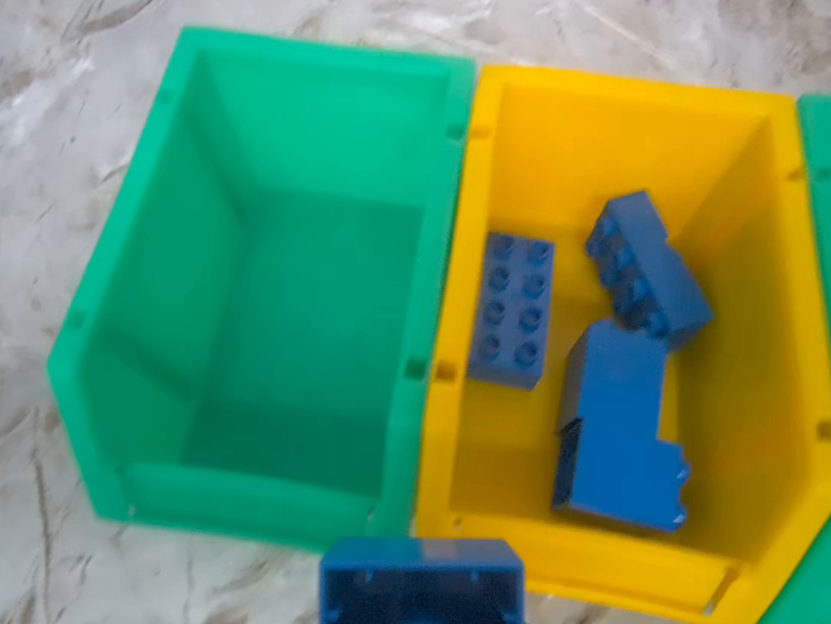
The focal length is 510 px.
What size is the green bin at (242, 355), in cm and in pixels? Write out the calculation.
Physical span ≈ 17.9 cm
Edges: (217, 531), (287, 41)
Span in pixels = √((287 − 217)² + (531 − 41)²) = 495 px
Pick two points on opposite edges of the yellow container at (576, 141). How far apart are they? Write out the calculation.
Physical span ≈ 18.1 cm
Edges: (611, 605), (691, 88)
Span in pixels = √((691 − 611)² + (605 − 88)²) = 523 px
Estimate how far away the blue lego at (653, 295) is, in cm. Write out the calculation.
Physical span ≈ 6.7 cm
Edges: (604, 207), (682, 346)
Span in pixels = √((682 − 604)² + (346 − 207)²) = 159 px
Depth = focal length × physical span ÷ span in pixels = 510 × 6.7 ÷ 159 = 21.5 cm
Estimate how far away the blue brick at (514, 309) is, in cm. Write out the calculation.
Physical span ≈ 6.4 cm
Edges: (503, 384), (525, 238)
Span in pixels = √((525 − 503)² + (384 − 238)²) = 148 px
Depth = focal length × physical span ÷ span in pixels = 510 × 6.4 ÷ 148 = 22.1 cm
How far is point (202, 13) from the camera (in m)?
0.315
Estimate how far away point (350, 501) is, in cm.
17.8
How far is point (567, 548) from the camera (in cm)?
17.2
